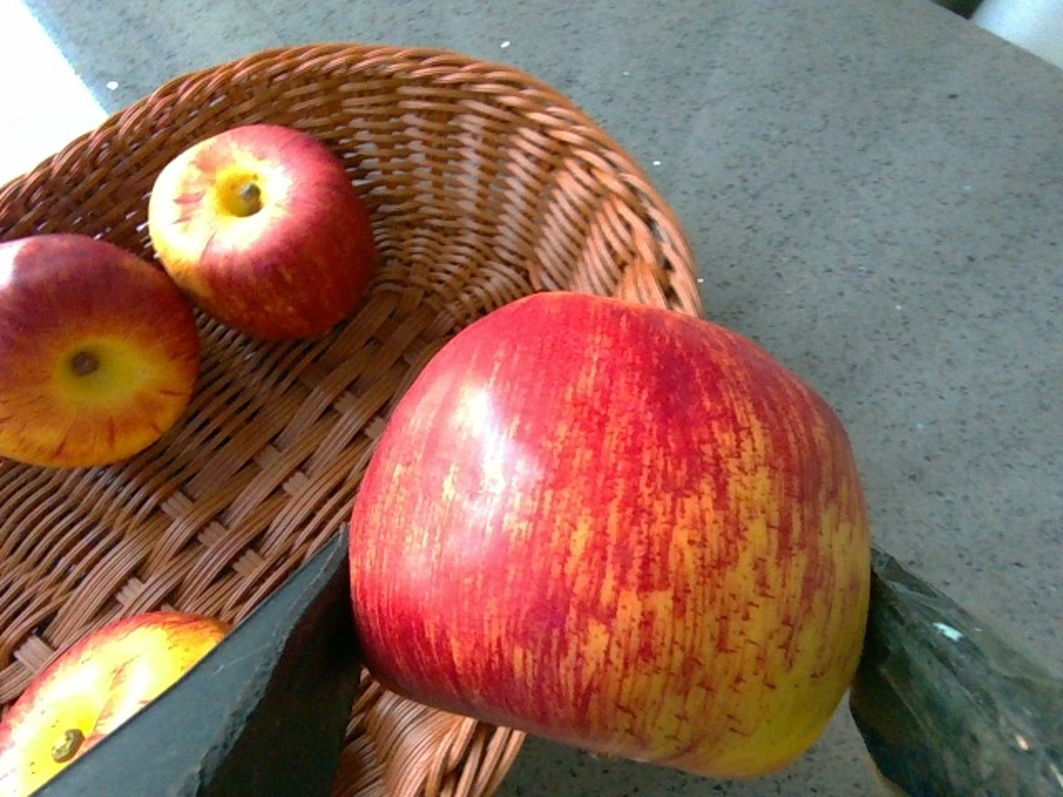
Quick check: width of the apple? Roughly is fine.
0.06 meters.
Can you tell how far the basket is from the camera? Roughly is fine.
0.25 meters.
